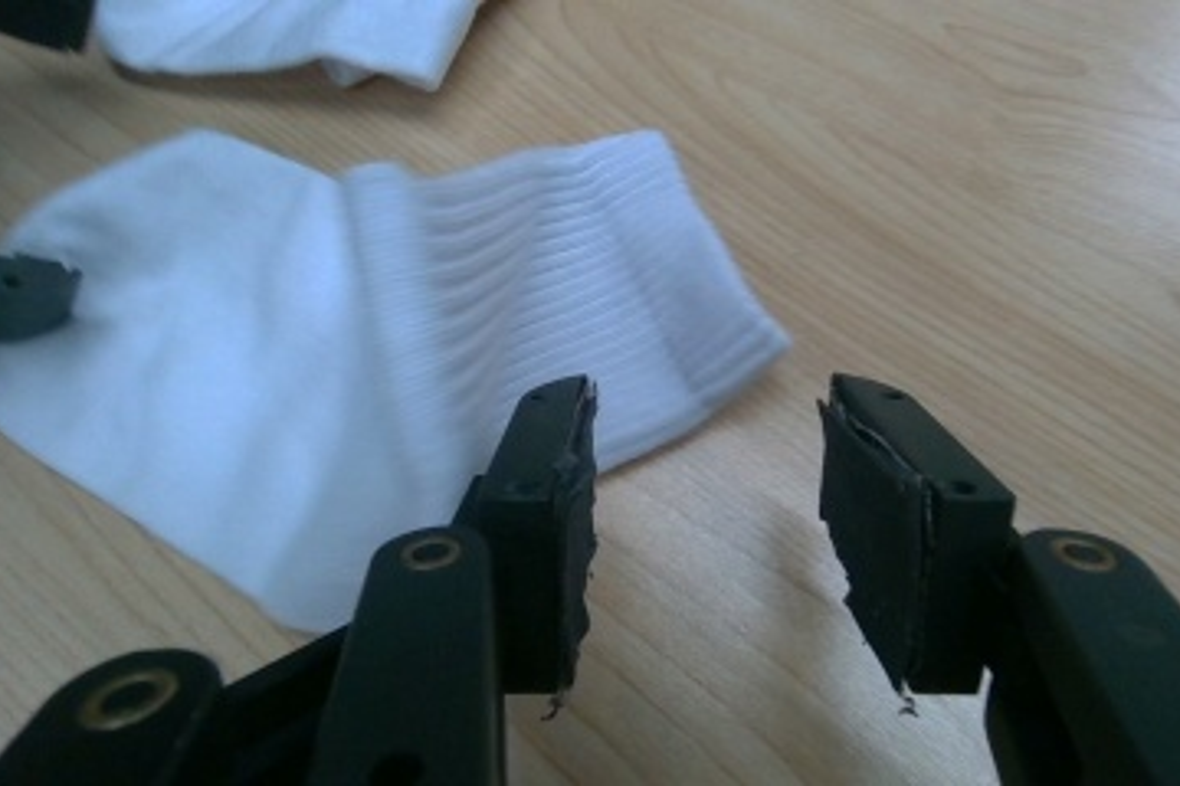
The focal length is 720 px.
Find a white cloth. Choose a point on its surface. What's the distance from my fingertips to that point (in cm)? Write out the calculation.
Where the fingertips would meet: pixel (704, 434), depth ≈ 11.2 cm
White cloth: pixel (319, 329), depth ≈ 15.3 cm
Ahead = object depth − fingertip depth = 15.3 − 11.2 = 4.1 cm
Right of the fingertips ≈ -8.0 cm
Down from the fingertips ≈ -2.0 cm
Straight-line distance = √(ahead² + right² + down²) = √(4.1² + (-8.0)² + (-2.0)²) = 9.2 cm
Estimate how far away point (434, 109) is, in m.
0.187
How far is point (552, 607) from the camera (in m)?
0.073
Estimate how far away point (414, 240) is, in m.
0.154
